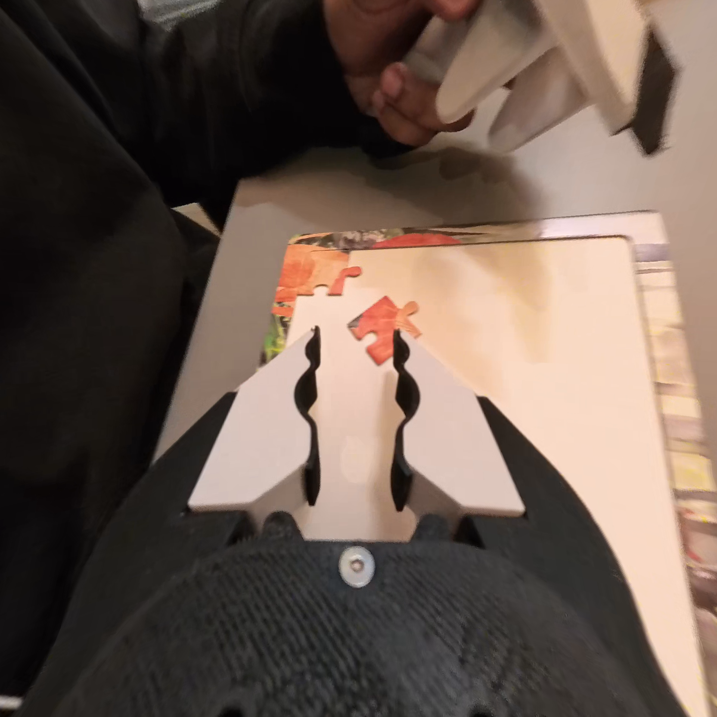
[request] Seen from the camera, which is farther off, the spot at pixel [413, 181] or the spot at pixel [327, 39]?
[reply] The spot at pixel [413, 181].
[request] I need to know which is nearer the camera, the spot at pixel [441, 208] or the spot at pixel [664, 317].
[reply] The spot at pixel [664, 317].
[request] Which has the larger depth value, the spot at pixel [653, 521] or the spot at pixel [414, 124]?
[reply] The spot at pixel [414, 124].
[request] Need depth of the spot at pixel [570, 146] from the camera. Report lengths in mm.
[reply] 189mm.
[request] Any idea how far the spot at pixel [414, 124] is from the spot at pixel [570, 146], in mm?
[reply] 101mm.
